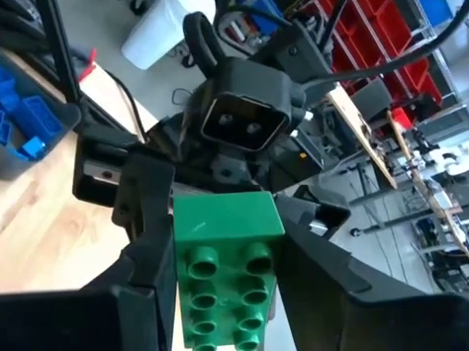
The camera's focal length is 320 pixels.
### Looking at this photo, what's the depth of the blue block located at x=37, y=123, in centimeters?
approx. 47 centimeters

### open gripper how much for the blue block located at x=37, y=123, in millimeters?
approx. 71 millimeters

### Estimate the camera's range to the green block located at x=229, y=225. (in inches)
approx. 4 inches

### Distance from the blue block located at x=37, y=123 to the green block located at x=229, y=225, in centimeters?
approx. 46 centimeters

